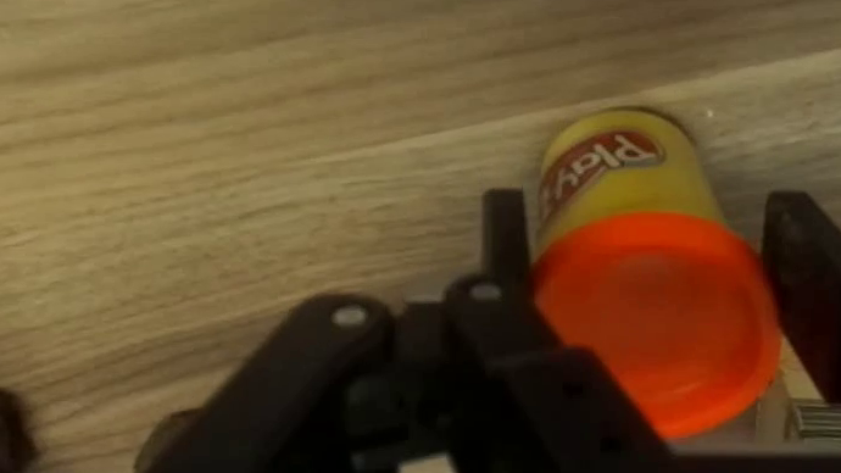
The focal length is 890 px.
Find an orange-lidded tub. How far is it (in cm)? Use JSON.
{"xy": [647, 276], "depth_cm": 15.4}
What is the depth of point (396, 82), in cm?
20.9
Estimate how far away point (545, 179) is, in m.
0.20
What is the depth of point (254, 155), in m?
0.22
